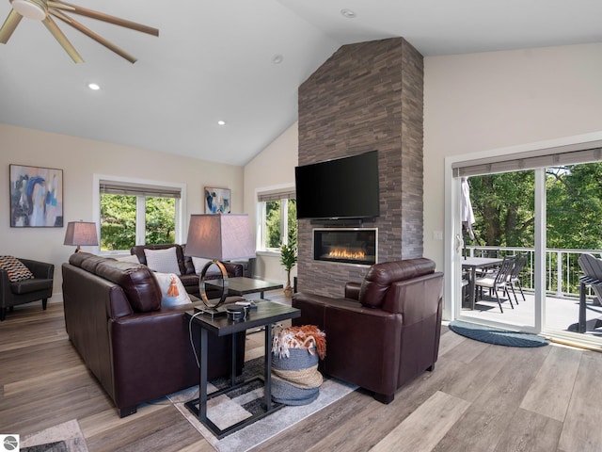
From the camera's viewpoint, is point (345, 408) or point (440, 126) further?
point (440, 126)

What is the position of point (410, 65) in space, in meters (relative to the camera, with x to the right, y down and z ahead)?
(1.36, -2.00, 4.18)

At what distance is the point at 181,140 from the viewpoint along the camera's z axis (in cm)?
587

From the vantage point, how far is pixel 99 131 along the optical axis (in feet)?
16.9

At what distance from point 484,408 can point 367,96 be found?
3672mm

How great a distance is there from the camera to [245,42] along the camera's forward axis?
3975 mm

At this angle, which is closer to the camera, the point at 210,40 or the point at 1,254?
the point at 210,40

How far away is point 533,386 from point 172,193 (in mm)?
5901

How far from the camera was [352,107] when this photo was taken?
4.60 meters

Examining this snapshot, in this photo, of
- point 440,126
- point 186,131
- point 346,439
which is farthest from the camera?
point 186,131

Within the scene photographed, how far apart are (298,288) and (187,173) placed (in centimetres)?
314

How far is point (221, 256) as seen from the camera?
186cm

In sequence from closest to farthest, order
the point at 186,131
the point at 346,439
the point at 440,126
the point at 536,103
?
the point at 346,439 → the point at 536,103 → the point at 440,126 → the point at 186,131

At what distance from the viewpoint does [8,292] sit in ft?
13.3

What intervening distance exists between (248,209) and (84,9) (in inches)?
203

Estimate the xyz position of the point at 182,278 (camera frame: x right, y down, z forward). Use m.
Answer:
(-1.67, 0.74, 4.74)

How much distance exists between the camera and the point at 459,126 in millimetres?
4105

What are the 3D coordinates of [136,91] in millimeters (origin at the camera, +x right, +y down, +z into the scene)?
(-2160, -1764, 4414)

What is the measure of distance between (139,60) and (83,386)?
3424 millimetres

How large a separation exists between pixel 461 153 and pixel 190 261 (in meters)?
4.23

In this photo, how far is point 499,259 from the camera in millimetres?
4246

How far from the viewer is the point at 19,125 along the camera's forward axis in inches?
185

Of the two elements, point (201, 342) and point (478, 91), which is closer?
point (201, 342)
